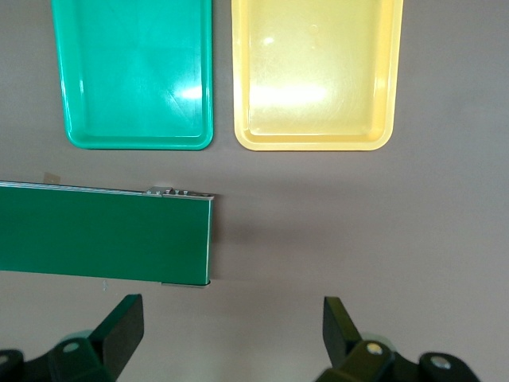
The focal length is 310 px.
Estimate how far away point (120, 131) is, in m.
0.544
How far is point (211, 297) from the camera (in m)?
0.601
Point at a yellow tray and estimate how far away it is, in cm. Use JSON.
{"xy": [315, 61], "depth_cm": 51.5}
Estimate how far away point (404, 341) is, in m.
0.614
